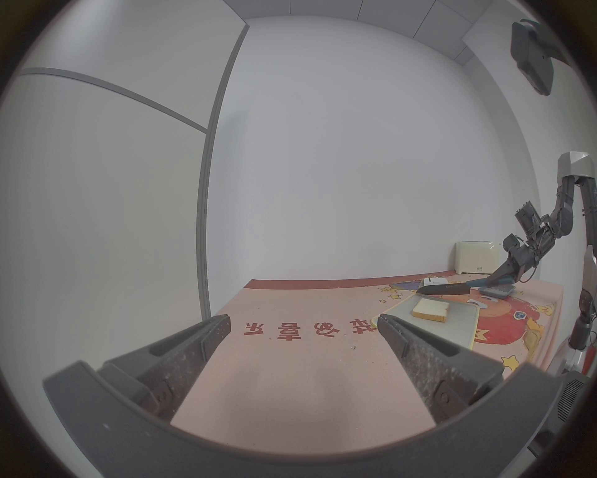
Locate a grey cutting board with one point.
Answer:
(464, 321)

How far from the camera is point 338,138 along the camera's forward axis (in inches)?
25.93

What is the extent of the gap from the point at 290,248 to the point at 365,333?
0.445m

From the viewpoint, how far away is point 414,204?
667mm

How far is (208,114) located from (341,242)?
2.010 feet

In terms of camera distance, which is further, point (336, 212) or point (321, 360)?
point (336, 212)

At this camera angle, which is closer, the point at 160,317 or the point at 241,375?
the point at 241,375

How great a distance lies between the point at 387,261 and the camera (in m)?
0.663

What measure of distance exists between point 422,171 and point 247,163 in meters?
0.851

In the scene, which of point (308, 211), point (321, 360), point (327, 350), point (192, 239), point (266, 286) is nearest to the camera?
point (321, 360)

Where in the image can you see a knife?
(444, 288)

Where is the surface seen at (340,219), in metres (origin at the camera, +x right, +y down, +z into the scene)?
(0.171, -0.079, 0.658)

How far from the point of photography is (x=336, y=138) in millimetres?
658

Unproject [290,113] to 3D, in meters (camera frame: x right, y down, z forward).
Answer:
(-0.045, -0.598, 0.654)

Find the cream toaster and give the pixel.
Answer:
[475,255]

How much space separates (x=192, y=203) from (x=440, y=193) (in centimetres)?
104.7

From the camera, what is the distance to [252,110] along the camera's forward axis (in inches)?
25.59

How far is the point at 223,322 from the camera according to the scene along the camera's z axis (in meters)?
0.089

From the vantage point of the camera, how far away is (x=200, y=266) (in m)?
0.299

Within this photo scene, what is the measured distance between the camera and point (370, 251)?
661mm
